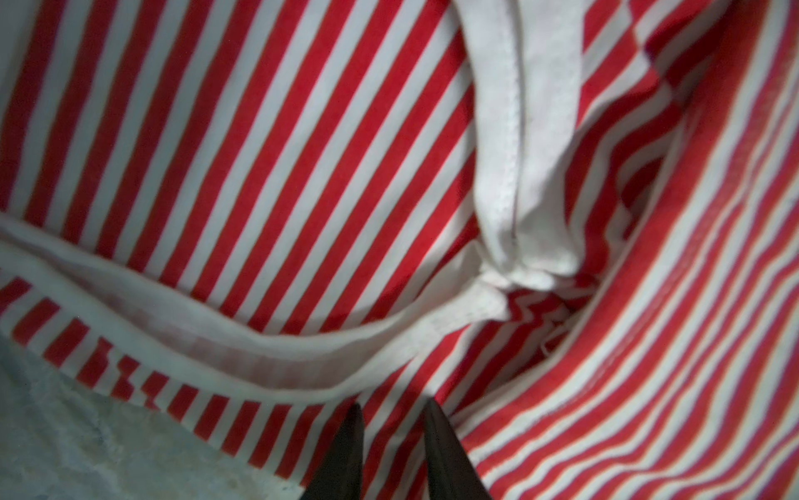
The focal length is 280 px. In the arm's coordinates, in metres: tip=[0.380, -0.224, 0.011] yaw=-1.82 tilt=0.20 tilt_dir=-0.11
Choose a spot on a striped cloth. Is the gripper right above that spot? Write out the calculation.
Striped cloth: pixel (239, 150)
Where the gripper would land: (392, 418)
Error right in the picture ≈ -0.041 m
Error up in the picture ≈ 0.080 m
Picture right, in the arm's axes = (cos(yaw), sin(yaw)) = (cos(-1.82), sin(-1.82)) = (-0.247, -0.969)
Picture up, in the arm's axes = (-sin(yaw), cos(yaw)) = (0.969, -0.247)
Move = error right × picture right + error up × picture up = -0.041 × (-0.247, -0.969) + 0.080 × (0.969, -0.247) = (0.088, 0.020) m
Goal = tip + move = (0.380, -0.224) + (0.088, 0.020) = (0.468, -0.204) m
Length of the move = √(0.088² + 0.020²) = 0.090 m
Lined up (within 0.02 m)? 0.090 ≥ 0.02, so no
